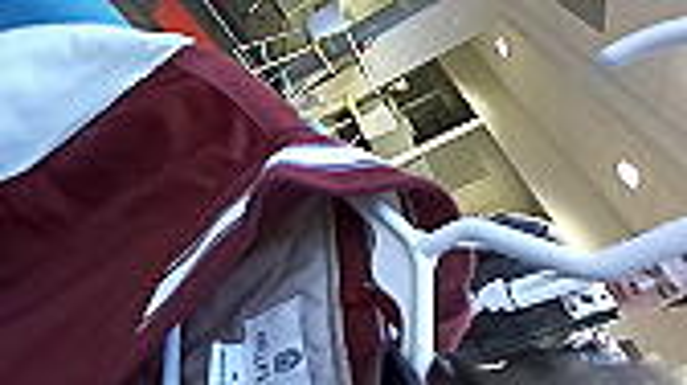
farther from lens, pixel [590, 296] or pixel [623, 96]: pixel [623, 96]
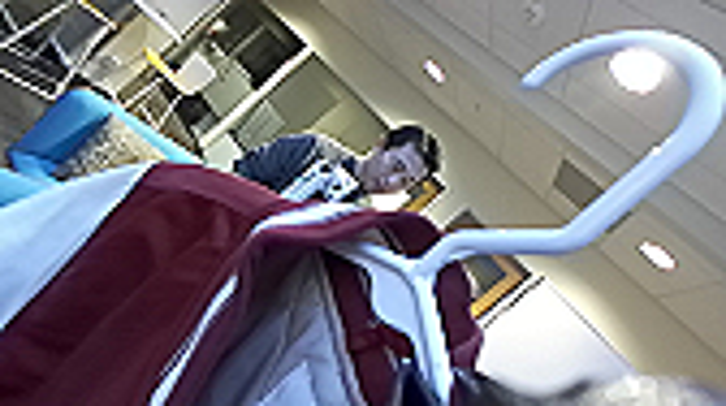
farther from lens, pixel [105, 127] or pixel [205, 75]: pixel [205, 75]
